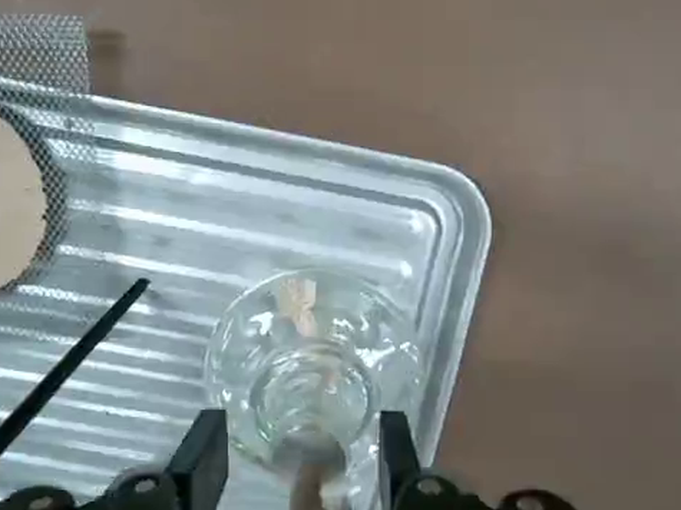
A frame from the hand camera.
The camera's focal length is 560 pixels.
<question>is the spot at (587, 158) behind the alcohol lamp at (310, 364) depth-wise
Write 1 for yes and 0 for no.</question>
<answer>1</answer>
<question>how far away is the spot at (111, 225) from the camera in this shot</question>
<answer>Roughly 226 mm.</answer>
<question>From the camera, how far is the tray at (458, 264)?</question>
<answer>Roughly 229 mm.</answer>
<question>What's the distance to the spot at (409, 294) from the camera position?</question>
<answer>Roughly 236 mm.</answer>
<question>Would you say the spot at (230, 258) sits under 100 mm away from the camera? Write 1 for yes and 0 for no.</question>
<answer>0</answer>
<question>what is distance of the spot at (632, 262) to the camera</question>
<answer>Roughly 239 mm.</answer>
<question>Camera-to-spot at (413, 45) range?</question>
<answer>Roughly 217 mm.</answer>
<question>Find the depth of the spot at (179, 403).</question>
<answer>Roughly 245 mm.</answer>
